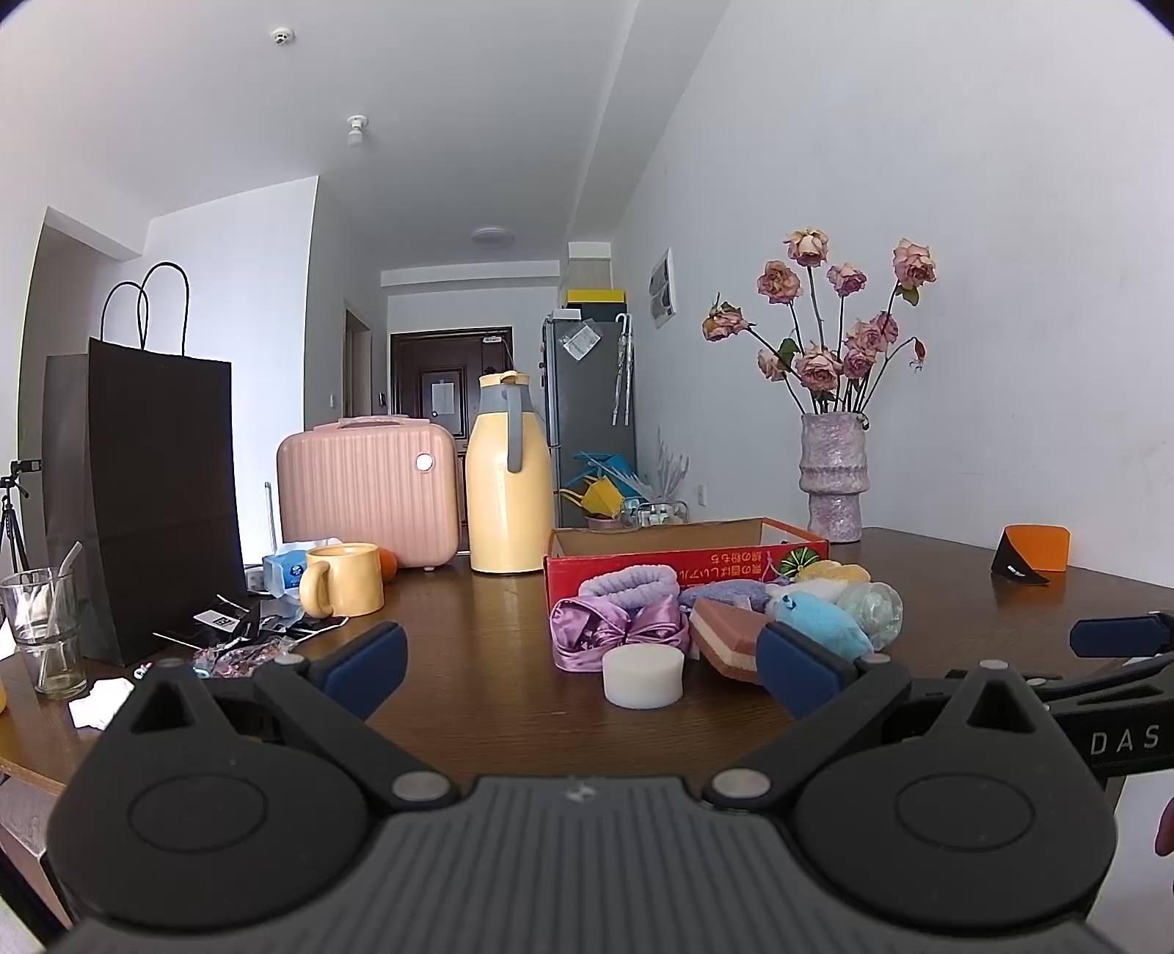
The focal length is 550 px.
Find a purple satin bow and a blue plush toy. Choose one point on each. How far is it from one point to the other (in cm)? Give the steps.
Purple satin bow: at (588, 627), depth ≈ 45.8 cm
Blue plush toy: at (821, 621), depth ≈ 38.5 cm
Difference in the image plane ≈ 17.9 cm
Depth difference = 45.8 − 38.5 = 7.3 cm
Straight-line distance = √(difference in the image plane² + depth difference²) = √(17.9² + 7.3²) = 19.3 cm
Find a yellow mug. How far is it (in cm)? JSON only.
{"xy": [340, 581], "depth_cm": 59.9}
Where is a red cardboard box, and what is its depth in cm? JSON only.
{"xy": [695, 558], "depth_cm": 58.9}
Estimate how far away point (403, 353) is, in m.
5.012
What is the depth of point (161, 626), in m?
0.443
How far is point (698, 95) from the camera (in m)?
1.865
